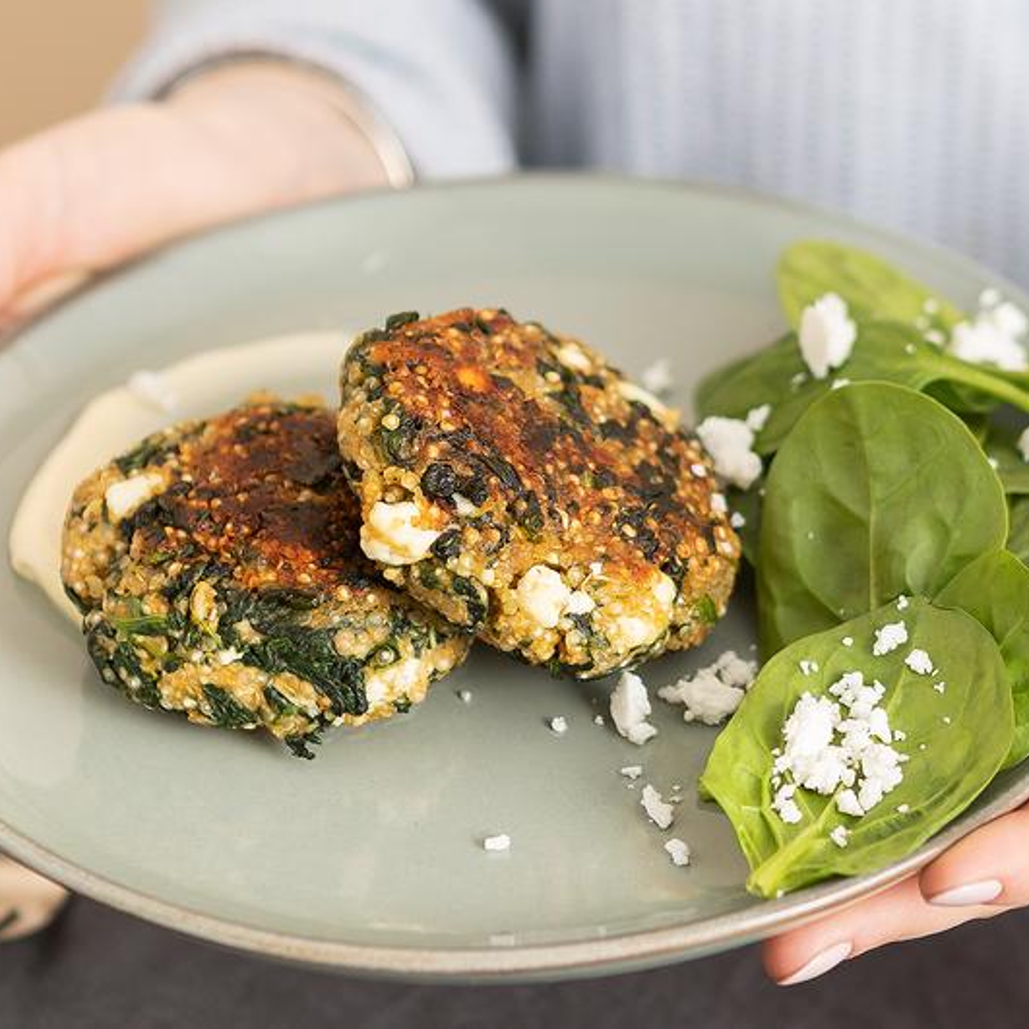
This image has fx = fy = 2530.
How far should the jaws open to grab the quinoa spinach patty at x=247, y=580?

3.1 inches

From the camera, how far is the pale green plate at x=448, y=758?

19.9 inches

